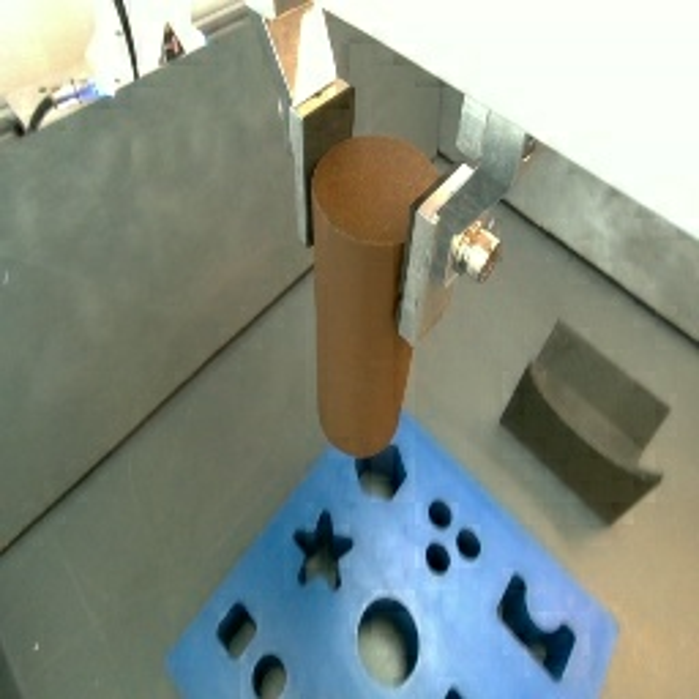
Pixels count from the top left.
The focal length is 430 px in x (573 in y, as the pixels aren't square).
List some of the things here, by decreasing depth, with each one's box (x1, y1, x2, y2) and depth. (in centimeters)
- dark gray curved block: [502, 322, 669, 522]; 44.7 cm
- blue shape sorting board: [169, 415, 617, 699]; 33.2 cm

